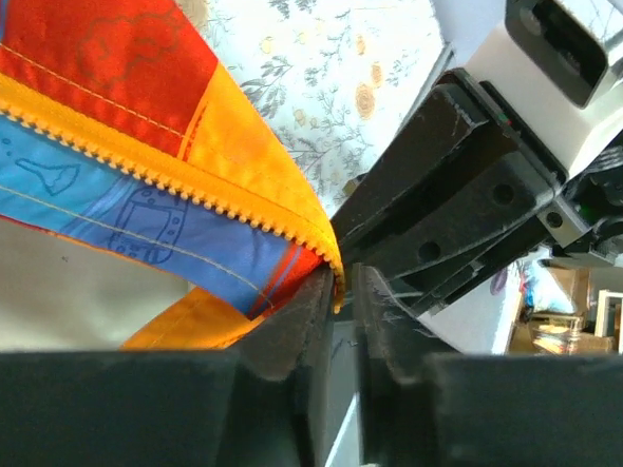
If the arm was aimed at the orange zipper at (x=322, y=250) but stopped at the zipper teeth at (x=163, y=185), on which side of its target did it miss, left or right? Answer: left
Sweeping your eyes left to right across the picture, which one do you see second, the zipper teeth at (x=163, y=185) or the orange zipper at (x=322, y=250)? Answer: the orange zipper
